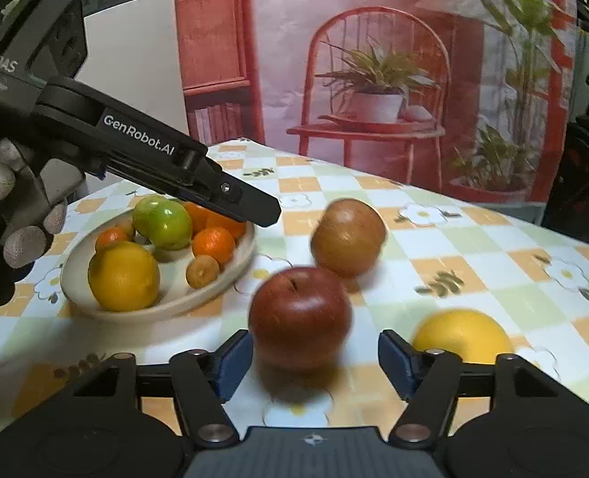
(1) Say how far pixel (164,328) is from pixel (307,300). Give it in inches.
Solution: 5.1 in
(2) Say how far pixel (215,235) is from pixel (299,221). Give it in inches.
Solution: 4.4 in
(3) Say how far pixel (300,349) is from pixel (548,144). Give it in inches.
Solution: 46.5 in
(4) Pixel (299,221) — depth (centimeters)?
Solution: 36.7 cm
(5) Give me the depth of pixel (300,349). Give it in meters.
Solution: 0.168 m
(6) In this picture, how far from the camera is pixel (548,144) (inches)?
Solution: 34.7 in
